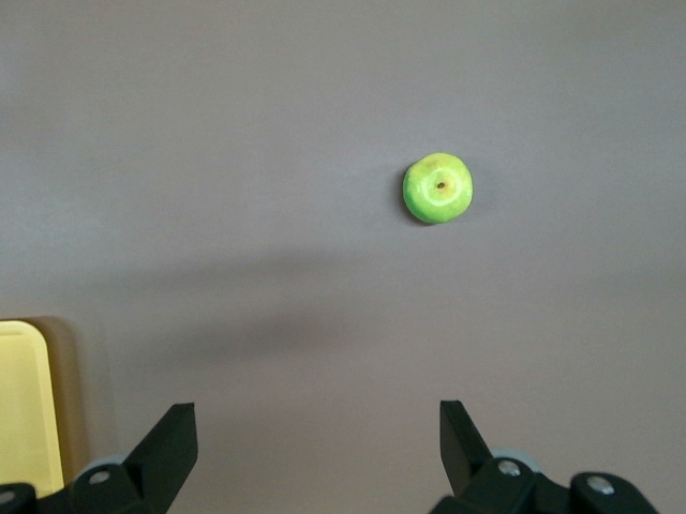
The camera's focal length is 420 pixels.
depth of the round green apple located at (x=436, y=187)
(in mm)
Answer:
Roughly 466 mm from the viewpoint.
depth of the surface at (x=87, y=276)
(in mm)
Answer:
Roughly 531 mm from the viewpoint.
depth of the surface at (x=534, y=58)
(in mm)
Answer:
Roughly 512 mm from the viewpoint.
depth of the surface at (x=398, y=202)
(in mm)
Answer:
Roughly 528 mm from the viewpoint.
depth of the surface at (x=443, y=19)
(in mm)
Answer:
Roughly 506 mm from the viewpoint.
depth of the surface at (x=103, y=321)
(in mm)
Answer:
Roughly 537 mm from the viewpoint.
